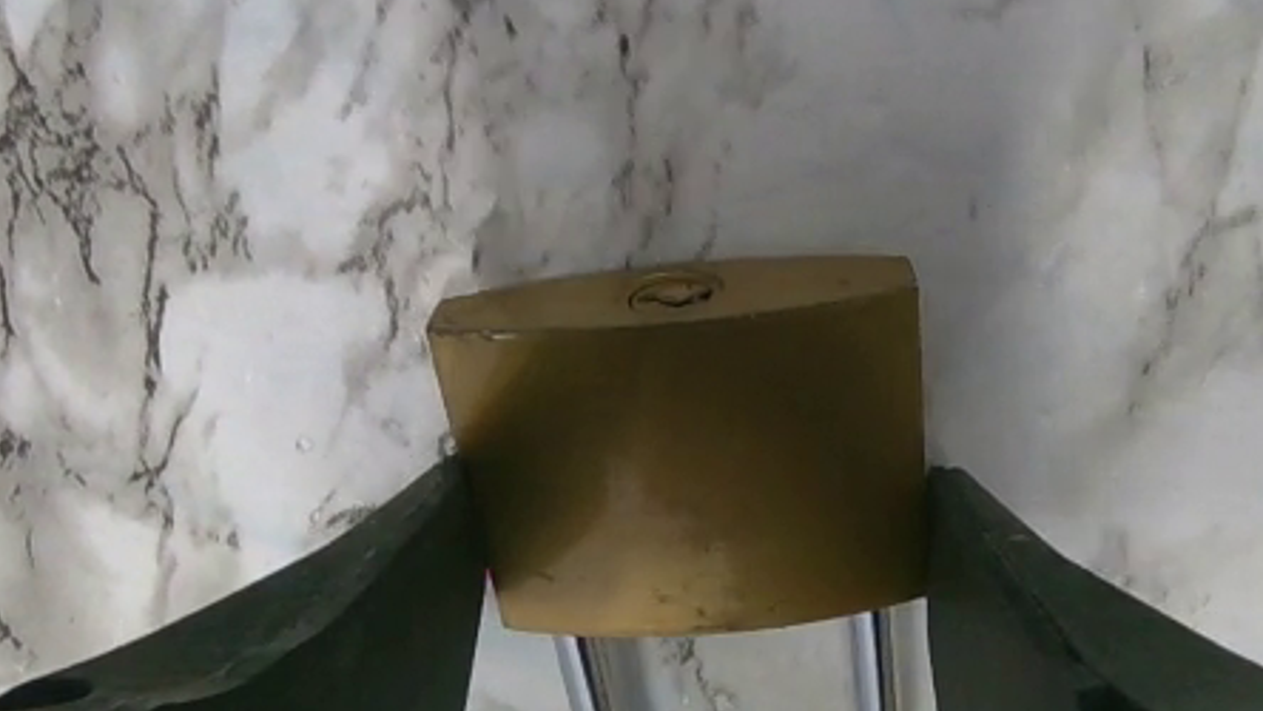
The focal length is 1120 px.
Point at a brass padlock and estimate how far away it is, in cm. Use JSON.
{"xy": [689, 439], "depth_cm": 12.7}
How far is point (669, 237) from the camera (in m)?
0.138
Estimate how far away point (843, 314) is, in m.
0.124
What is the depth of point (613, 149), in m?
0.133
